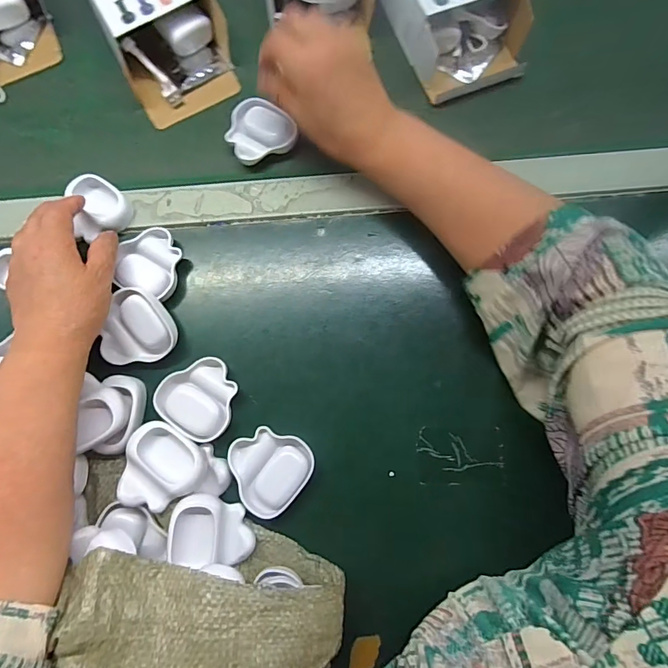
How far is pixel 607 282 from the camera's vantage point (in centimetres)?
28.3

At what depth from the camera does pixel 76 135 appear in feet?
1.32

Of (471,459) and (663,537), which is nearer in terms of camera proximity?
(663,537)

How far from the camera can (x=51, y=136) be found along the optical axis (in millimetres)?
404

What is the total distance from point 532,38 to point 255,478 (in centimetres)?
52.2

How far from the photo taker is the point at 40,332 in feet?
0.92

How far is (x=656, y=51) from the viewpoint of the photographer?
0.44 m

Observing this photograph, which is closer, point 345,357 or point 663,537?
point 663,537

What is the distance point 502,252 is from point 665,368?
124mm

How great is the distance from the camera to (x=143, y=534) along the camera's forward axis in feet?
1.07

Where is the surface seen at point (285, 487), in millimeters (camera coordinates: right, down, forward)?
(-38, 119, 328)

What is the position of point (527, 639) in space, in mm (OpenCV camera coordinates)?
(84, 133, 188)

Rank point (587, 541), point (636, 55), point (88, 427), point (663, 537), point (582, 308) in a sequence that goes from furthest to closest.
point (636, 55) > point (88, 427) > point (582, 308) > point (587, 541) > point (663, 537)

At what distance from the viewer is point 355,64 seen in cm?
31.6

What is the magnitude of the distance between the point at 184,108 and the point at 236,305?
0.691ft

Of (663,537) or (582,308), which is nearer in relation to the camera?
(663,537)

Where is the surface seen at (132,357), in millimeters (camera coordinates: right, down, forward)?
(-171, 20, 354)

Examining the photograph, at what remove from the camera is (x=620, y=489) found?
223 millimetres

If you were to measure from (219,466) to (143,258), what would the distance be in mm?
191

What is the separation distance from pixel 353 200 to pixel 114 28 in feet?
0.86

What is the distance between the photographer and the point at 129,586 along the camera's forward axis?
266 millimetres

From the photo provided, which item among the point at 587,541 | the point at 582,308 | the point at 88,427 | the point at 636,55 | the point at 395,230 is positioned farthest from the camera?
the point at 636,55

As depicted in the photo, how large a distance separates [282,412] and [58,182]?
0.999 feet
